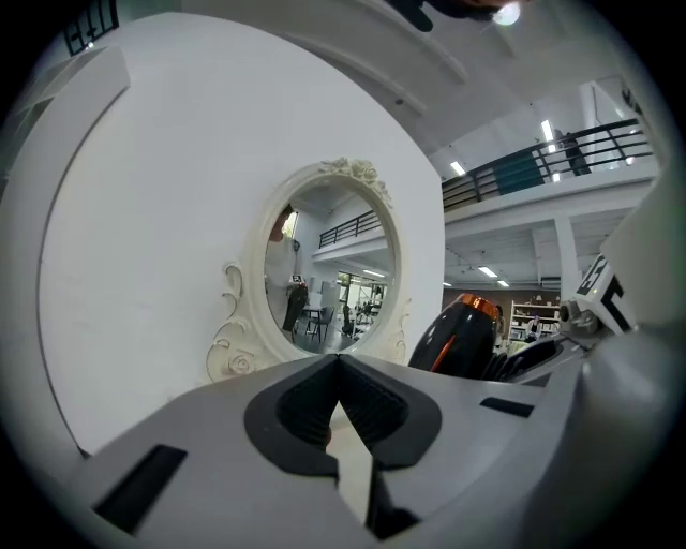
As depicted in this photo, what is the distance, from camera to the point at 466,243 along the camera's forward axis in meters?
2.955

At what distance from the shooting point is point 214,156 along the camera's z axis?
0.298m

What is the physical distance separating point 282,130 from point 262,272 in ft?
1.422

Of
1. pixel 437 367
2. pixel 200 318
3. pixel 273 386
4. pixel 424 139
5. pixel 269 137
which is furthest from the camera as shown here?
pixel 424 139

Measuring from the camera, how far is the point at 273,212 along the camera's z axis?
36.5 centimetres

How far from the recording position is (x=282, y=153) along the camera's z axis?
37.9 cm

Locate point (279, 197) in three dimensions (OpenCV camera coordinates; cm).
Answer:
(-15.4, -19.2, 37.1)

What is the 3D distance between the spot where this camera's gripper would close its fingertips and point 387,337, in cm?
49.6

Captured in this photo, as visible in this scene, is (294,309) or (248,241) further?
(294,309)

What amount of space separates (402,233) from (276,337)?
573 millimetres

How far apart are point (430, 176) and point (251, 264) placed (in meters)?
1.114

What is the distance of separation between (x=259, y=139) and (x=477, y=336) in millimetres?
620

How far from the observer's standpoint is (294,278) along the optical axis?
0.433 meters

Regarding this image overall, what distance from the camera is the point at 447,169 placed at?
12.642 feet

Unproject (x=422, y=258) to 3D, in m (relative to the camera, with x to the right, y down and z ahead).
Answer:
(0.385, -0.071, 0.706)

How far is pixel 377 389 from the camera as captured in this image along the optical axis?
0.211ft

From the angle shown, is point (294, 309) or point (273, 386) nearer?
point (273, 386)

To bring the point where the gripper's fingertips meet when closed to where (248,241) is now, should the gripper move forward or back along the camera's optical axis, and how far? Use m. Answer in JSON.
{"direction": "forward", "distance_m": 0.229}

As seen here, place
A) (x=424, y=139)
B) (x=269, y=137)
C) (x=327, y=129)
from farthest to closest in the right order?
(x=424, y=139) → (x=327, y=129) → (x=269, y=137)

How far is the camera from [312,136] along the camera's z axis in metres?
0.426

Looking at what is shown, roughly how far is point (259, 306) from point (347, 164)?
490 millimetres

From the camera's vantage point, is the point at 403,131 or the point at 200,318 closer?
the point at 200,318

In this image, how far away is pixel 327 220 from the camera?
49.3 cm

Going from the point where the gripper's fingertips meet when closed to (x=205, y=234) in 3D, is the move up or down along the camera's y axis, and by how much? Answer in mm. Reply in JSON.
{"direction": "up", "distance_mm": 143}

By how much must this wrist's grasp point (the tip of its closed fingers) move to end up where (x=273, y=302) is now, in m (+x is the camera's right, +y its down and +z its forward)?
(-0.178, 0.020, 0.281)

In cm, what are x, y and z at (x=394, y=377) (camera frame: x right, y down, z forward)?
(2.6, 4.9, 6.6)

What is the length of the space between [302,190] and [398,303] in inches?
19.35
